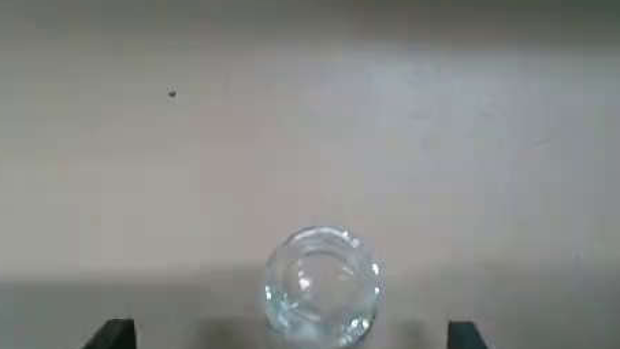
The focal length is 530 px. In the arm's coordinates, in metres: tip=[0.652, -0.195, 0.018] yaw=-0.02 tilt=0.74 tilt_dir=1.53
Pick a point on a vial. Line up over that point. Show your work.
Vial: at (322, 285)
Going straight down, the gripper lands at: (294, 328)
Gap right in the picture ≈ 0.008 m
Gap up in the picture ≈ 0.004 m
Picture right, in the arm's axes = (cos(yaw), sin(yaw)) = (cos(-0.02), sin(-0.02)) = (1.000, -0.020)
Picture up, in the arm's axes = (-sin(yaw), cos(yaw)) = (0.020, 1.000)
Move = gap right * picture right + gap up * picture up = 0.008 * (1.000, -0.020) + 0.004 * (0.020, 1.000) = (0.008, 0.004) m
Goal = tip + move = (0.652, -0.195) + (0.008, 0.004) = (0.660, -0.191) m
Length of the move = sqrt(0.008^2 + 0.004^2) = 0.009 m
Already lined up (within 0.02 m)? 0.009 < 0.02, so yes
